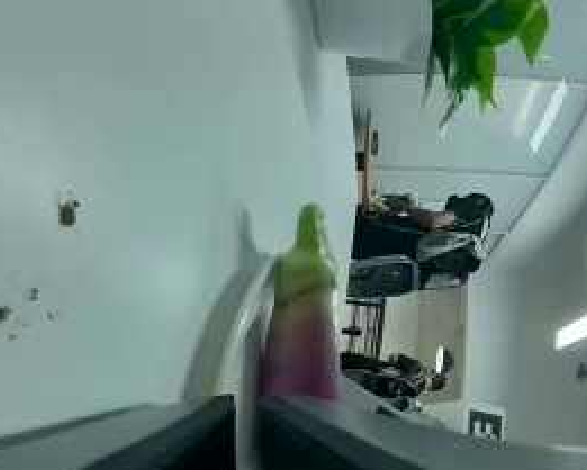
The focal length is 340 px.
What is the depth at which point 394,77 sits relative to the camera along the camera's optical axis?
2.251 metres

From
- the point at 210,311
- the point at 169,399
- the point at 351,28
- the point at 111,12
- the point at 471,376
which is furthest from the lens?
the point at 471,376

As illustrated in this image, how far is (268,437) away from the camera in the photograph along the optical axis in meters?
0.097

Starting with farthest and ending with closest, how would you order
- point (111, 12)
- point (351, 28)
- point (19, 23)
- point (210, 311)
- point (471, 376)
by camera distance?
point (471, 376)
point (351, 28)
point (210, 311)
point (111, 12)
point (19, 23)

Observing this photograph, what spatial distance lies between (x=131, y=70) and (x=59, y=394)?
0.079m

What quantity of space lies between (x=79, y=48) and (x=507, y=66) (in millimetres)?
2666

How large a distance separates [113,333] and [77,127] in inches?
1.98

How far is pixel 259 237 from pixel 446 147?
119.22 inches

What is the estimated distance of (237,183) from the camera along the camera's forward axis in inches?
5.61

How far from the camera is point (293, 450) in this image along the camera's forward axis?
0.284ft

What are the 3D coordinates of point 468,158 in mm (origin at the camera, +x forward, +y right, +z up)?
(2872, 1565, 668)

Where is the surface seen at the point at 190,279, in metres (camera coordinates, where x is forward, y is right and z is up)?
(0.110, -0.035, -0.015)

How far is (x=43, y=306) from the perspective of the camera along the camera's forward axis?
5.5 centimetres

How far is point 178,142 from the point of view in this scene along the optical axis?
0.098m

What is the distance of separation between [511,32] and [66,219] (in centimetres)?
34.0

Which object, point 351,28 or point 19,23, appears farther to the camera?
point 351,28

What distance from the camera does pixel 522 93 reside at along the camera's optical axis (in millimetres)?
2149

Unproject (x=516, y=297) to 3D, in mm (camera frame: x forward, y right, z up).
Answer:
(3999, 2844, -792)

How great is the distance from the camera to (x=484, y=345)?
404.4cm

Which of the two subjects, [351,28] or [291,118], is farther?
[351,28]

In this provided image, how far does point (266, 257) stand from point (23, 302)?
0.140m

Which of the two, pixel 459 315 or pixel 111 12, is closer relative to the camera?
pixel 111 12

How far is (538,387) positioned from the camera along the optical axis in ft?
11.225
